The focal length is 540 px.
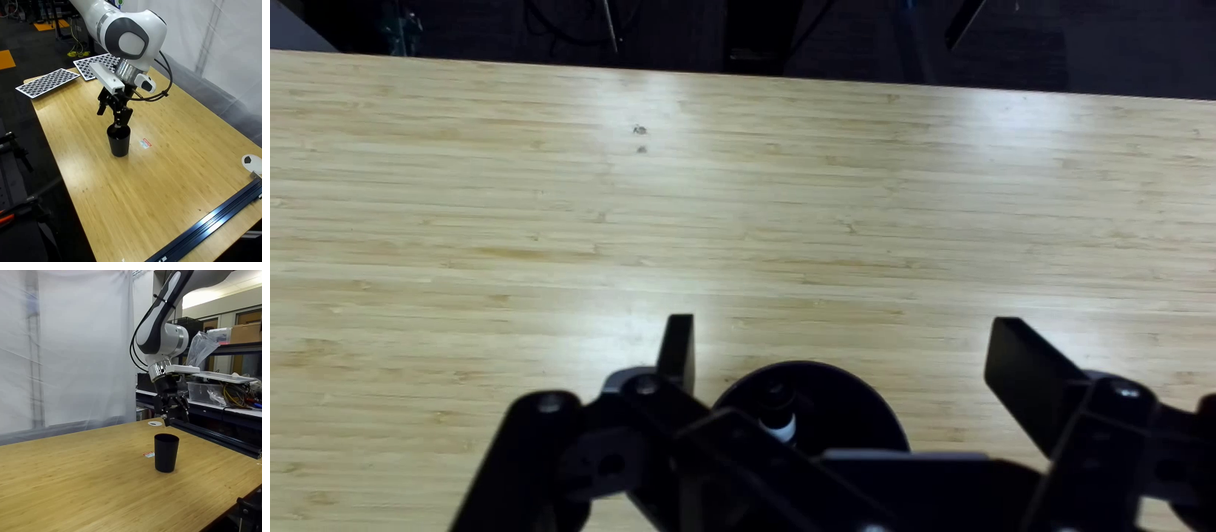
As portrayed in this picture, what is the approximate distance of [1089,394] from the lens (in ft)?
0.371

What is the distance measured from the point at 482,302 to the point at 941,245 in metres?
0.299

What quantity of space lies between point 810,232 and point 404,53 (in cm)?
111.0

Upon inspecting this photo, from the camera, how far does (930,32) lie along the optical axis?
126.8 centimetres

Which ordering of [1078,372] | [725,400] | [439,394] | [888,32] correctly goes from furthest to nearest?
[888,32] → [439,394] → [725,400] → [1078,372]

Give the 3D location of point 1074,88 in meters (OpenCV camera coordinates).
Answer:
(0.762, -0.414, 1.246)

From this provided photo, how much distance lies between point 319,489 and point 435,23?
1.131 meters

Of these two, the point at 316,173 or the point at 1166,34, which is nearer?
the point at 316,173

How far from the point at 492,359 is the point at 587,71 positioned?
201mm

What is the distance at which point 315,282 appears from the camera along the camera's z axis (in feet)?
1.103

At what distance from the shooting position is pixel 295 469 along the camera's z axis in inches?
12.49

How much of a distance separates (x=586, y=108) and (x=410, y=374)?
20.1 cm

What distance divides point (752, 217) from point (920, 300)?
0.123 metres

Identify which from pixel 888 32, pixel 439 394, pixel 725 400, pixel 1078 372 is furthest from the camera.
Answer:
pixel 888 32

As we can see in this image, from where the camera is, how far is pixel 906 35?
4.145ft

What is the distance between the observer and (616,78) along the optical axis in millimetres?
370

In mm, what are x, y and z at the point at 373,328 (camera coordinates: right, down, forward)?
(-227, 37, 333)

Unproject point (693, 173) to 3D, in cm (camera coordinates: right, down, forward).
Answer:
(-3.2, -6.3, 36.1)

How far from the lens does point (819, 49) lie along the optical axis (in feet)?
4.082

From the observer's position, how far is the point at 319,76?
0.360m

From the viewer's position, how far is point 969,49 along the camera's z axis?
4.135 ft

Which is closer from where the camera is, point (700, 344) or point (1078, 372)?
point (1078, 372)

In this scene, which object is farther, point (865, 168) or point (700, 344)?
point (865, 168)
